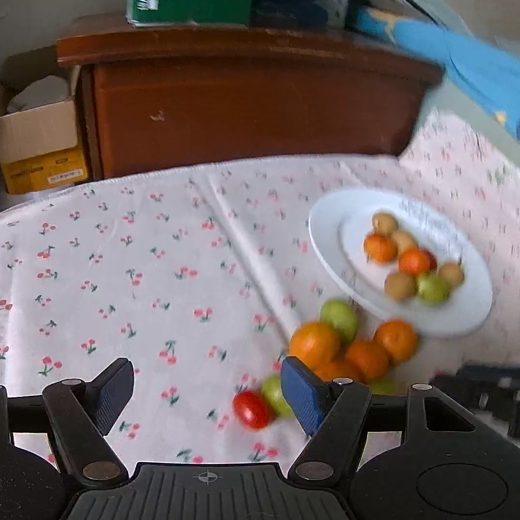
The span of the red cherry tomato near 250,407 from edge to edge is 1.9 cm.
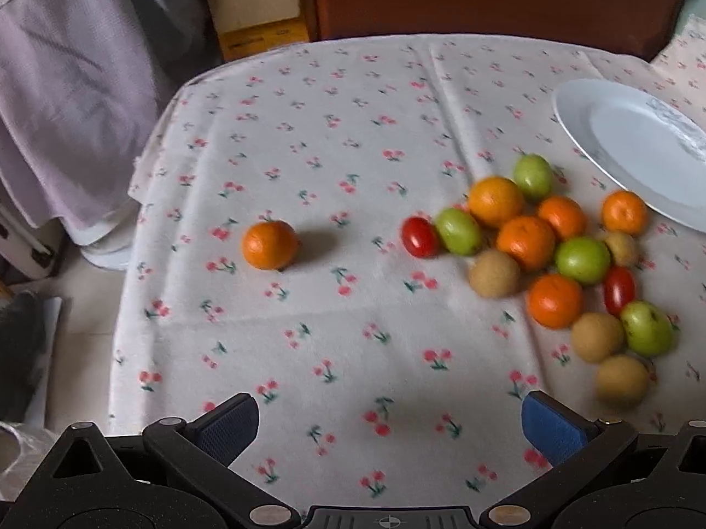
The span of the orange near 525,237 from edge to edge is 3.3 cm.
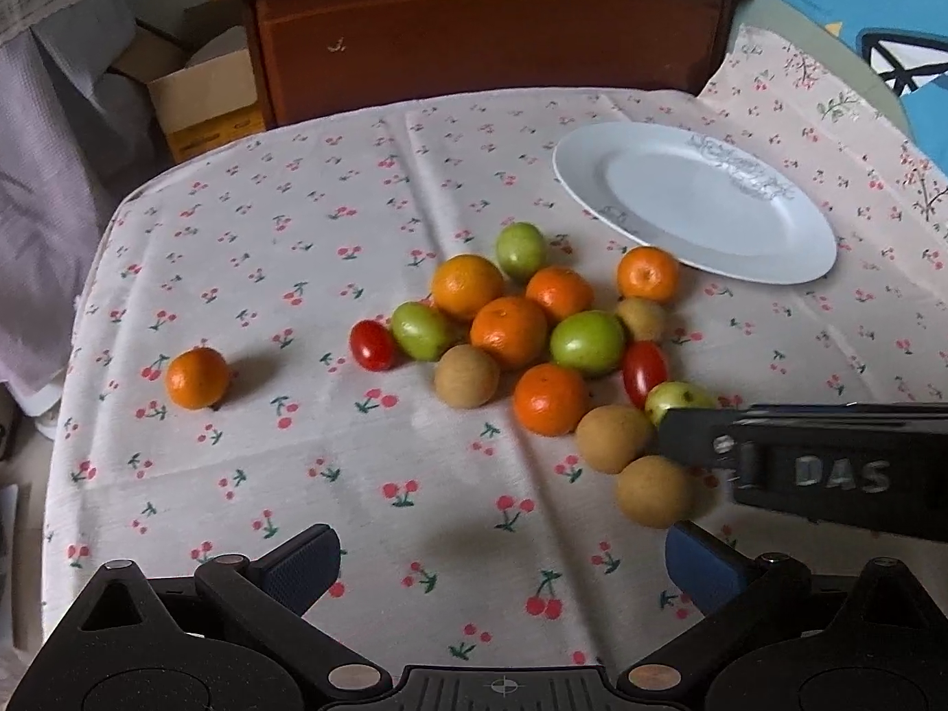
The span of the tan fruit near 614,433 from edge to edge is 2.8 cm.
